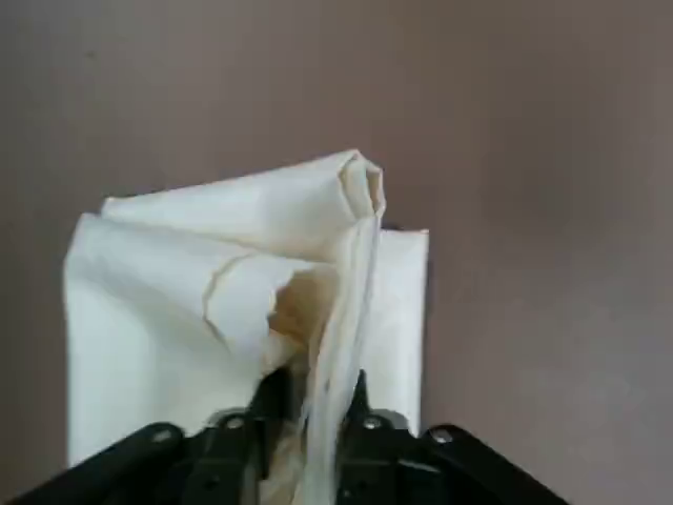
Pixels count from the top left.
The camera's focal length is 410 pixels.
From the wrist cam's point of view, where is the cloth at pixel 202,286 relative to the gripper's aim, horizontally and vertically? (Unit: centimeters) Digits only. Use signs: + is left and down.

[4.2, -4.0]

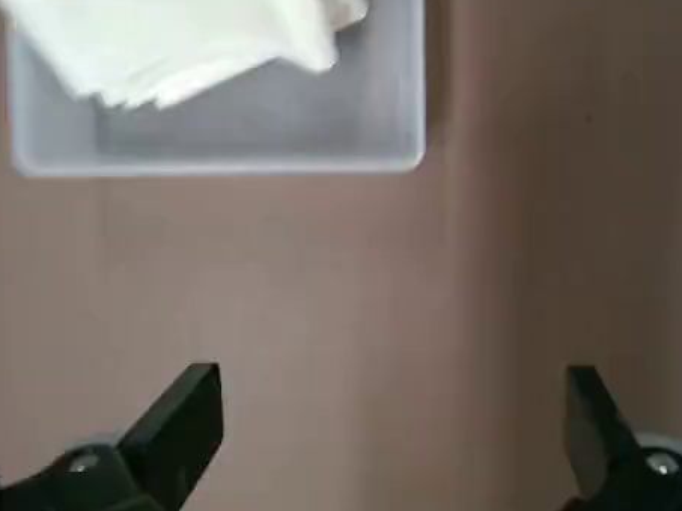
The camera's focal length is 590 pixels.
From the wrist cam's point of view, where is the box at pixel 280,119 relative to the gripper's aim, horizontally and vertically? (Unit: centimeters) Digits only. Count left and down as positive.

[14.3, -6.1]

